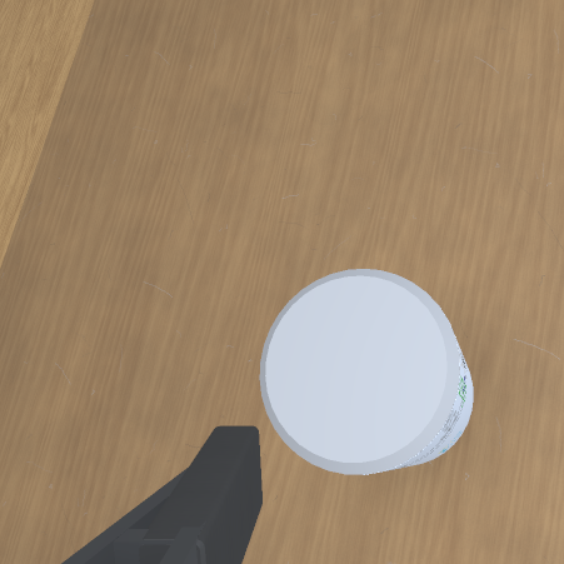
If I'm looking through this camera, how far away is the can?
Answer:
Approximately 19.3 cm.
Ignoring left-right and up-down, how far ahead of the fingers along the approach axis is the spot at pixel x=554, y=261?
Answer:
Approximately 19.4 cm.
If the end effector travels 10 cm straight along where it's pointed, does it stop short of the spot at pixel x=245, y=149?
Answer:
Yes.
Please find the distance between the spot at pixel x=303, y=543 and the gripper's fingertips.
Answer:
Approximately 20.9 cm.
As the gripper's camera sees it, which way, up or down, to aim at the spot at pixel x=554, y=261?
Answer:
Up.
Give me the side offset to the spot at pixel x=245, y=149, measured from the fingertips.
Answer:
Left 9.2 cm.
